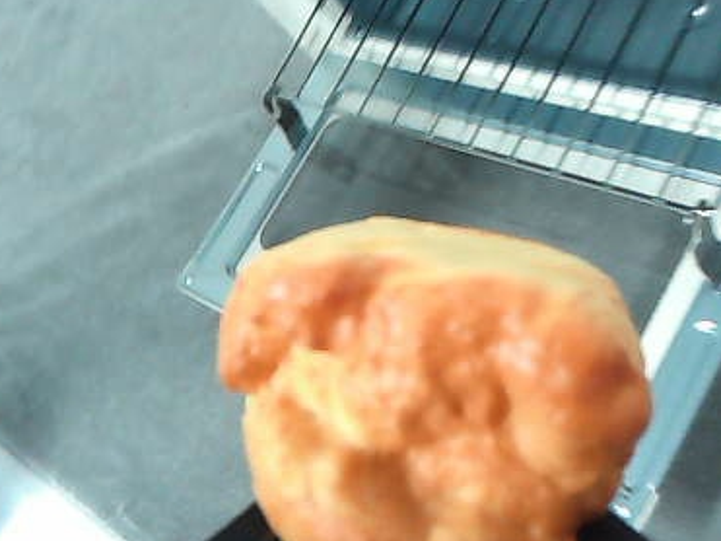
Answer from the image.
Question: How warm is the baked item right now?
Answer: Can't tell from a photo.

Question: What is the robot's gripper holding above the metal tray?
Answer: A piece of golden-brown bread.

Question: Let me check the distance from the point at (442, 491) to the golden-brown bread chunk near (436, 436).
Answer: approximately 0.5 cm

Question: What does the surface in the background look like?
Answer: It is a plain, smooth grey surface with a few faint streaks.

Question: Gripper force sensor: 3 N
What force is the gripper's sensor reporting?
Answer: The gripper force sensor reads 3 N.

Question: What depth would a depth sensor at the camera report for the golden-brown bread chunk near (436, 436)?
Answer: approximately 8.9 cm

